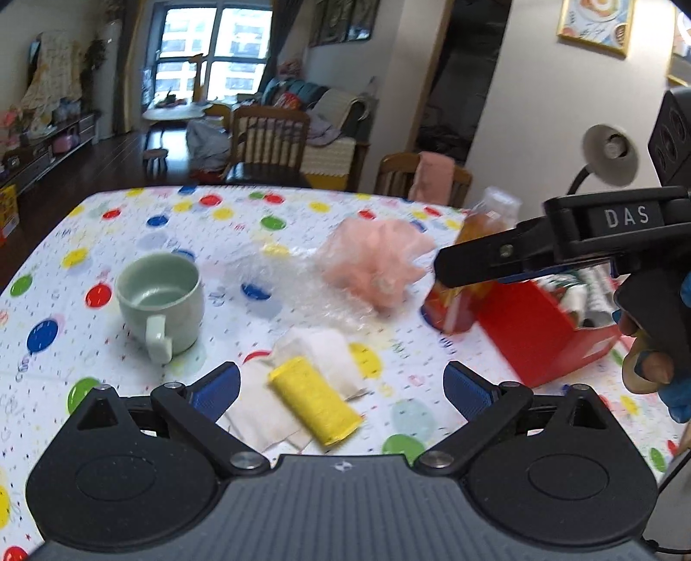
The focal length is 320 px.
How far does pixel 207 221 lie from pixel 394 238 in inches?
12.50

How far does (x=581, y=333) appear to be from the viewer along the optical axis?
0.283 m

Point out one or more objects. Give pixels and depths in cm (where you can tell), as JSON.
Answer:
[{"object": "orange drink bottle", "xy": [454, 306], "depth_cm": 37.7}, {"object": "pale green mug", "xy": [162, 302]}, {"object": "white cloth", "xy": [258, 410], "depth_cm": 25.8}, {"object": "yellow sponge", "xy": [315, 402], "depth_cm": 25.9}, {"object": "dotted tablecloth", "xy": [129, 242], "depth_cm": 41.4}, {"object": "pink mesh bath puff", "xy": [375, 263]}]

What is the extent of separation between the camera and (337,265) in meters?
0.402

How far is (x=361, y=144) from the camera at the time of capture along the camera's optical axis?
203.0cm

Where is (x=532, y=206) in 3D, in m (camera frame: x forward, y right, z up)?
(0.972, 0.672, 0.286)

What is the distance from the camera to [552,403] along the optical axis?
0.256 ft

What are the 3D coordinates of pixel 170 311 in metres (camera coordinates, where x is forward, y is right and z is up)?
(0.242, -0.142, -0.020)

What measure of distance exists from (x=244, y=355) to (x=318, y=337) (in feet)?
0.257

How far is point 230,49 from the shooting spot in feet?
11.259

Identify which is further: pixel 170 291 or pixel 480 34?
pixel 480 34

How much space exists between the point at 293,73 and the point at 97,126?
2765 mm

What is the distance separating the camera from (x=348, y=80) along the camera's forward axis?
7.617 feet

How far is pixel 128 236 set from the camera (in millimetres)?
424

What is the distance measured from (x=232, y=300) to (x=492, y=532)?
14.54 inches

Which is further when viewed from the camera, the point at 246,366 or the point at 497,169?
the point at 497,169

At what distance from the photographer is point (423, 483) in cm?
5.2

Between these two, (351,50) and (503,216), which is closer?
(503,216)
